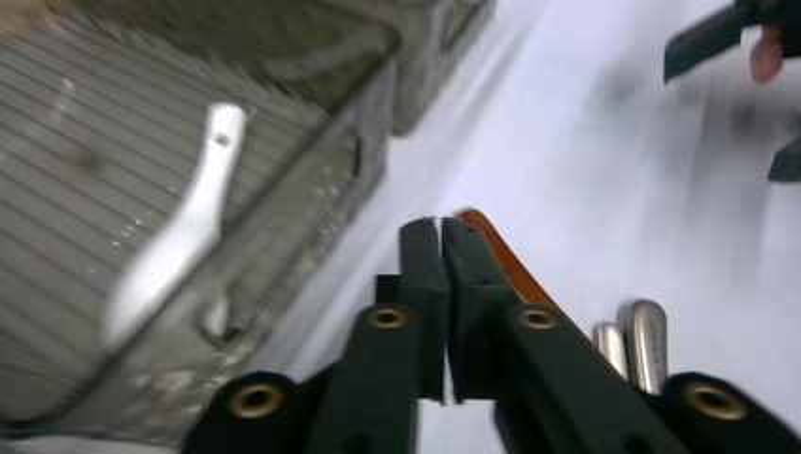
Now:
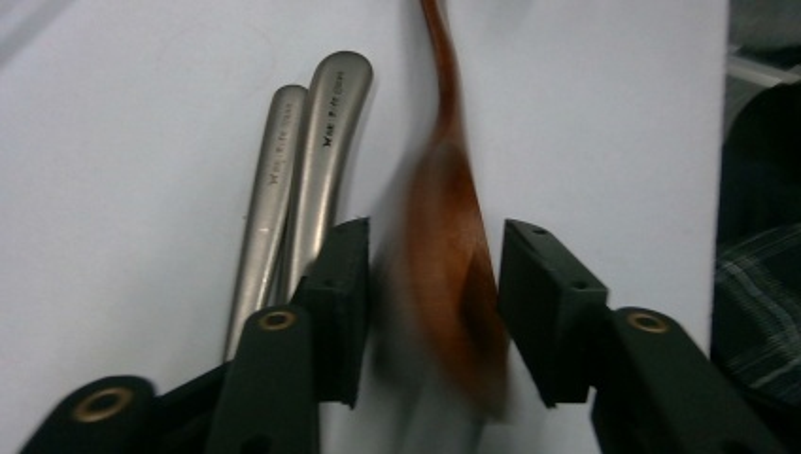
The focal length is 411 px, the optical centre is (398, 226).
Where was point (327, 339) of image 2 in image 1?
on the gripper
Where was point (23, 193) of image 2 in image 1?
hidden
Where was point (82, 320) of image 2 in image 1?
out of view
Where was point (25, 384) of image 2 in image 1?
out of view
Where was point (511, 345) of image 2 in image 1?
on the gripper
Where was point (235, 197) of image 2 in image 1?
hidden
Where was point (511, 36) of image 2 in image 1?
[754, 288]
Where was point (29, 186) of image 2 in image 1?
hidden
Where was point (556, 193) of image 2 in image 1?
out of view
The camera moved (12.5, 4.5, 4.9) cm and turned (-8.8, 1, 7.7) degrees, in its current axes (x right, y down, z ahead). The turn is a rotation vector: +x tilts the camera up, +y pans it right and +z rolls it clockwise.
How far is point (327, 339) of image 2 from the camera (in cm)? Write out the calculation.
Same point in image 1: it moves with the camera, so can't triangulate
Depth ≈ 6.9 cm
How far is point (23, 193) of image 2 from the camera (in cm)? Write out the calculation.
Same point in image 1: hidden, so can't triangulate
Depth ≈ 11.6 cm
